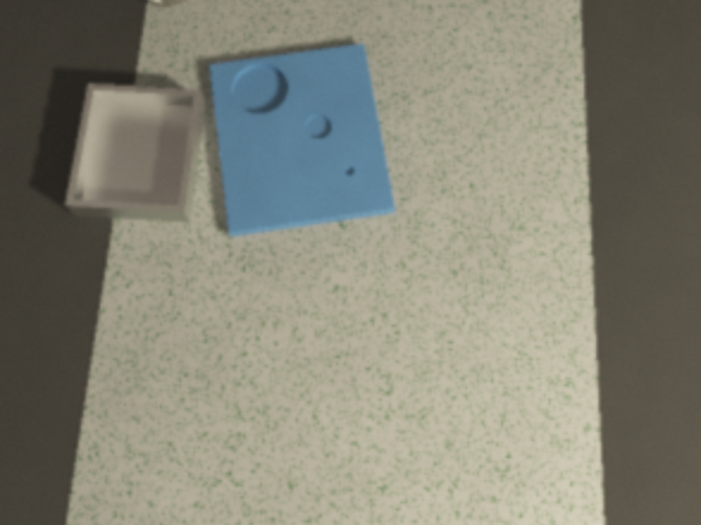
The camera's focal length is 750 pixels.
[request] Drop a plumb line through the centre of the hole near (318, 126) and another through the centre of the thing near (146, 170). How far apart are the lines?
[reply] around 14 cm
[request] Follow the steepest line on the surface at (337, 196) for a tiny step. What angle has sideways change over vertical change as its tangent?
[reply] around 90 deg
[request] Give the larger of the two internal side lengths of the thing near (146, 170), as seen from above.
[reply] around 9 cm
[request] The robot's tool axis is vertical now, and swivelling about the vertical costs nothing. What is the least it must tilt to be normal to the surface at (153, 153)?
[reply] around 0 deg
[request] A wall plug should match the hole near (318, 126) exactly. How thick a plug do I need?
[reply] around 2 cm
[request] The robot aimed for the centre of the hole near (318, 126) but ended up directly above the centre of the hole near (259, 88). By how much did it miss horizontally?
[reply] around 6 cm
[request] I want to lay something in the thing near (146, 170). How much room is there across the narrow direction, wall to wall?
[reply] around 8 cm
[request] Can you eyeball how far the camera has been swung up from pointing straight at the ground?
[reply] around 17 deg
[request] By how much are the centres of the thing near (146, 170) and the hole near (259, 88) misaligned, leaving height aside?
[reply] around 11 cm
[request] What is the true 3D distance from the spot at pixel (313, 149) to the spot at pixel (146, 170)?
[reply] around 13 cm
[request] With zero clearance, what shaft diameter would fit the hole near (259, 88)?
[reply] around 4 cm
